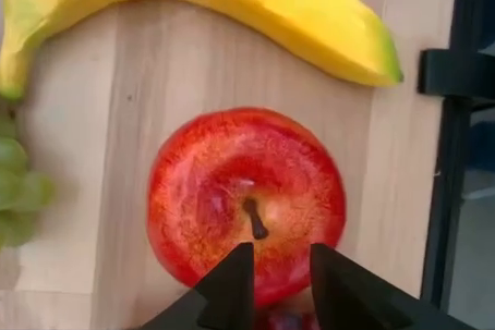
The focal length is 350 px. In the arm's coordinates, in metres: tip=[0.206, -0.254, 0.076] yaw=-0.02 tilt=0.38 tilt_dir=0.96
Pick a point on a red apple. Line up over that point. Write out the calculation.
Red apple: pixel (246, 181)
Spot straight below the gripper: (264, 249)
Error right in the image ~ -0.005 m
Error up in the image ~ 0.025 m
Image right, in the arm's axes = (cos(yaw), sin(yaw)) = (cos(-0.02), sin(-0.02)) = (1.000, -0.020)
Image up, in the arm's axes = (-sin(yaw), cos(yaw)) = (0.020, 1.000)
Move = error right * image right + error up * image up = -0.005 * (1.000, -0.020) + 0.025 * (0.020, 1.000) = (-0.005, 0.025) m
New position = tip + move = (0.206, -0.254) + (-0.005, 0.025) = (0.201, -0.229) m
Distance to move = sqrt((-0.005)**2 + 0.025**2) = 0.025 m
Lined up before moving (within 0.02 m)? 0.025 >= 0.02, so no
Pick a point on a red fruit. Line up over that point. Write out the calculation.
Red fruit: pixel (285, 322)
Spot straight below the gripper: (264, 249)
Error right in the image ~ 0.018 m
Error up in the image ~ -0.040 m
Image right, in the arm's axes = (cos(yaw), sin(yaw)) = (cos(-0.02), sin(-0.02)) = (1.000, -0.020)
Image up, in the arm's axes = (-sin(yaw), cos(yaw)) = (0.020, 1.000)
Move = error right * image right + error up * image up = 0.018 * (1.000, -0.020) + (-0.040) * (0.020, 1.000) = (0.017, -0.040) m
New position = tip + move = (0.206, -0.254) + (0.017, -0.040) = (0.223, -0.294) m
Distance to move = sqrt(0.017**2 + (-0.040)**2) = 0.043 m
Lined up before moving (within 0.02 m)? 0.043 >= 0.02, so no
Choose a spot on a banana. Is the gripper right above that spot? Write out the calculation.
Banana: pixel (330, 31)
Spot straight below the gripper: (264, 249)
Error right in the image ~ 0.040 m
Error up in the image ~ 0.095 m
Image right, in the arm's axes = (cos(yaw), sin(yaw)) = (cos(-0.02), sin(-0.02)) = (1.000, -0.020)
Image up, in the arm's axes = (-sin(yaw), cos(yaw)) = (0.020, 1.000)
Move = error right * image right + error up * image up = 0.040 * (1.000, -0.020) + 0.095 * (0.020, 1.000) = (0.042, 0.094) m
New position = tip + move = (0.206, -0.254) + (0.042, 0.094) = (0.248, -0.160) m
Distance to move = sqrt(0.042**2 + 0.094**2) = 0.103 m
Lined up (within 0.02 m)? 0.103 >= 0.02, so no
